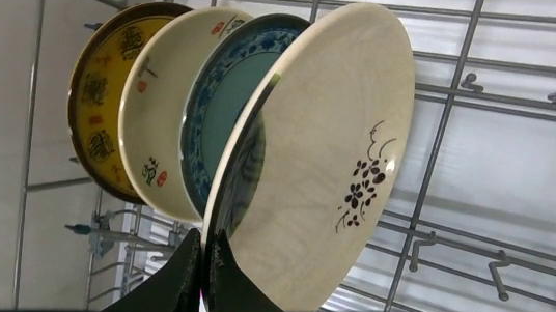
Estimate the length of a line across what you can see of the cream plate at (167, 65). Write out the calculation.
Real size ≈ 12.7 cm
Edges: (149, 205), (198, 11)
Size in the image = √((198 − 149)² + (205 − 11)²) = 200 px
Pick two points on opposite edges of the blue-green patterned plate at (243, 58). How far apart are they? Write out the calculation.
Real size ≈ 11.1 cm
Edges: (183, 175), (273, 15)
Size in the image = √((273 − 183)² + (175 − 15)²) = 184 px
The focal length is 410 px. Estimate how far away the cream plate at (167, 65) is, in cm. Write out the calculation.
Depth = focal length × real size ÷ size in the image = 410 × 12.7 ÷ 200 = 26.0 cm
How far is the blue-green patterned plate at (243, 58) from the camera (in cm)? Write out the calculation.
Depth = focal length × real size ÷ size in the image = 410 × 11.1 ÷ 184 = 24.7 cm
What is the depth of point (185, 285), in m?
0.092
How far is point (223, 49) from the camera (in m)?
0.228
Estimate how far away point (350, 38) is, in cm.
15.9
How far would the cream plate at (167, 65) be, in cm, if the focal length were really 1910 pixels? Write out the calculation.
Depth = focal length × real size ÷ size in the image = 1910 × 12.7 ÷ 200 = 121.3 cm
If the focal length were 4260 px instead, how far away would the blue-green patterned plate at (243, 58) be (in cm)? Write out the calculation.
Depth = focal length × real size ÷ size in the image = 4260 × 11.1 ÷ 184 = 257.0 cm
